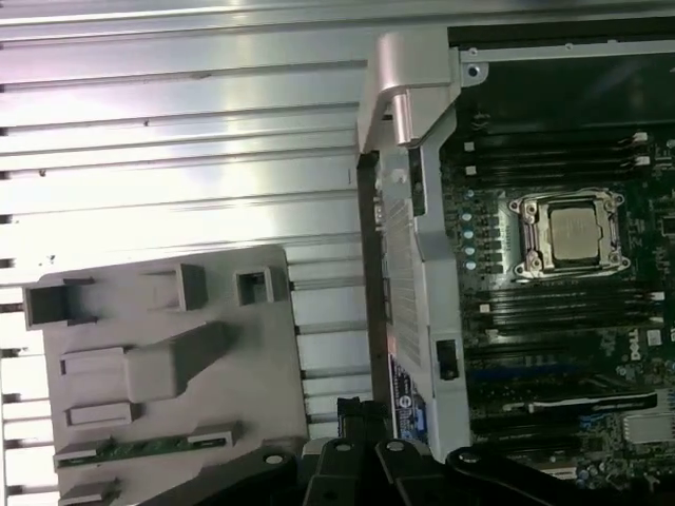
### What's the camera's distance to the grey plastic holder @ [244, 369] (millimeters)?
around 363 mm

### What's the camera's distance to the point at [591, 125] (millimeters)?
around 357 mm

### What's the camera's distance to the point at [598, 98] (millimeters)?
around 297 mm

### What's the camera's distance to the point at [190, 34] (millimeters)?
around 377 mm

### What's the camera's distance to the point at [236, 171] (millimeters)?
around 374 mm

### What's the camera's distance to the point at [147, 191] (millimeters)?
around 373 mm

